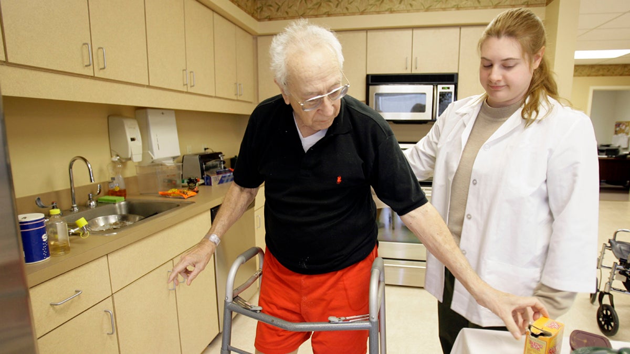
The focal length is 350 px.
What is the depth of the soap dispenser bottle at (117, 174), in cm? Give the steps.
Endpoints: (119, 156), (116, 196)
Real size ≈ 23.9 cm
Apparent size = √((119 − 116)² + (196 − 156)²) = 40 px
Depth = focal length × real size / apparent size = 350 × 23.9 / 40 = 209.1 cm
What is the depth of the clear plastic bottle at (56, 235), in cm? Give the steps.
Endpoints: (55, 208), (60, 255)
Real size ≈ 16.9 cm
Apparent size = √((60 − 55)² + (255 − 208)²) = 47 px
Depth = focal length × real size / apparent size = 350 × 16.9 / 47 = 125.9 cm
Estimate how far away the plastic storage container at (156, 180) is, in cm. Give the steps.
Endpoints: (137, 178), (181, 178)
Real size ≈ 29.4 cm
Apparent size = 181 − 137 = 44 px
Depth = focal length × real size / apparent size = 350 × 29.4 / 44 = 233.9 cm
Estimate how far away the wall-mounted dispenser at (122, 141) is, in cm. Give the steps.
Endpoints: (124, 116), (124, 160)
Real size ≈ 26.3 cm
Apparent size = 160 − 116 = 44 px
Depth = focal length × real size / apparent size = 350 × 26.3 / 44 = 209.2 cm
